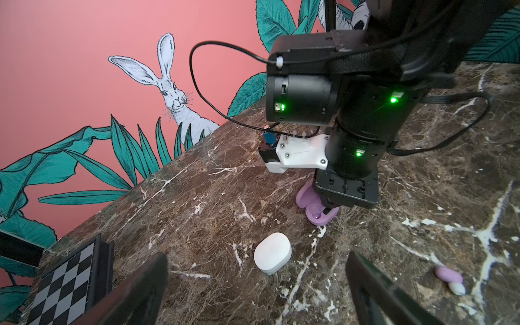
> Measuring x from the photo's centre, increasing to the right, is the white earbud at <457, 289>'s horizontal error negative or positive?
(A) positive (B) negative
(A)
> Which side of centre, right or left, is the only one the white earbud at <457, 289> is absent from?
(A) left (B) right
(A)
